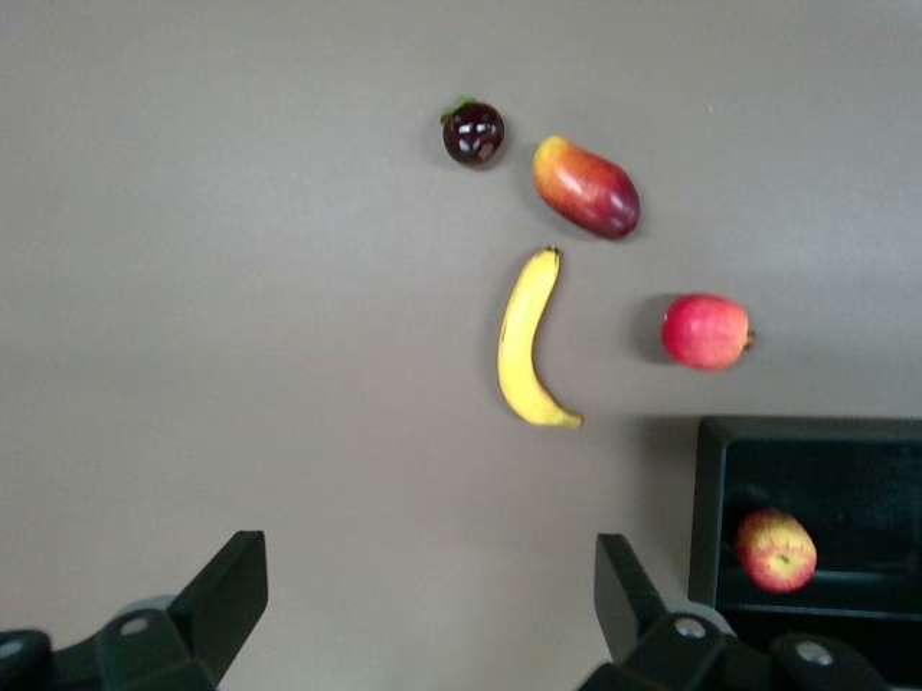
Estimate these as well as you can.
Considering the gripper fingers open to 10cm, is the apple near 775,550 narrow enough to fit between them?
Yes.
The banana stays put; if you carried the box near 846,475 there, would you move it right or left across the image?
Left.
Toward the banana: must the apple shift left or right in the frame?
Left.
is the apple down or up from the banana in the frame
Down.
